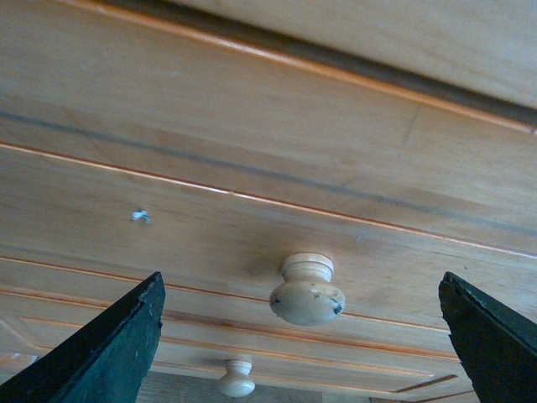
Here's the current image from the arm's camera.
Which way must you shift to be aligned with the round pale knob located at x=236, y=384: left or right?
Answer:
Left.
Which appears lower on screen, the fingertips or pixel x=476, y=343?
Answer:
Pixel x=476, y=343.
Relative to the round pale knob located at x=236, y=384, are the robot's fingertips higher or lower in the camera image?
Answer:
Higher.
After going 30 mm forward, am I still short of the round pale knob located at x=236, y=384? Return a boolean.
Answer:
True
